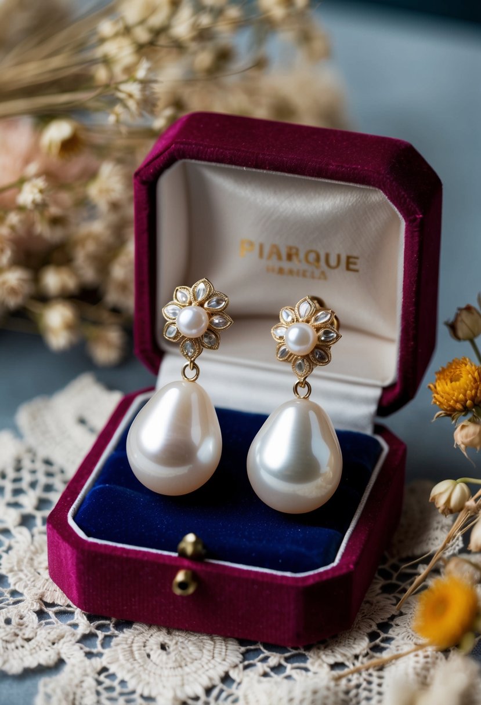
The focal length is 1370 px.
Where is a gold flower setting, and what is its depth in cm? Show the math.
Location: (196, 318)
Endpoints: (184, 356), (207, 279)
Apparent size = sqrt((207 - 184)**2 + (356 - 279)**2) = 80 px
Physical size ~ 1.5 cm
Distance = focal length * physical size / apparent size = 1370 * 1.5 / 80 = 25.7 cm
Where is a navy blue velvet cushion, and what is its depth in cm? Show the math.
Location: (228, 506)
Endpoints: (78, 512), (357, 504)
Apparent size = sqrt((357 - 78)**2 + (512 - 504)**2) = 279 px
Physical size ~ 5.1 cm
Distance = focal length * physical size / apparent size = 1370 * 5.1 / 279 = 25.0 cm
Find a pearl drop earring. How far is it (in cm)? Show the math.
Location: (297, 421)
Endpoints: (291, 512), (310, 298)
Apparent size = sqrt((310 - 291)**2 + (512 - 298)**2) = 215 px
Physical size ~ 3.9 cm
Distance = focal length * physical size / apparent size = 1370 * 3.9 / 215 = 24.9 cm
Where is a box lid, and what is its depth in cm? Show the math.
Location: (320, 204)
Endpoints: (140, 168), (437, 293)
Apparent size = sqrt((437 - 140)**2 + (293 - 168)**2) = 322 px
Physical size ~ 6.4 cm
Distance = focal length * physical size / apparent size = 1370 * 6.4 / 322 = 27.2 cm
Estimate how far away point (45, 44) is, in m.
0.33
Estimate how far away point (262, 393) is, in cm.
28.4
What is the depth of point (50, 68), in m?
0.31
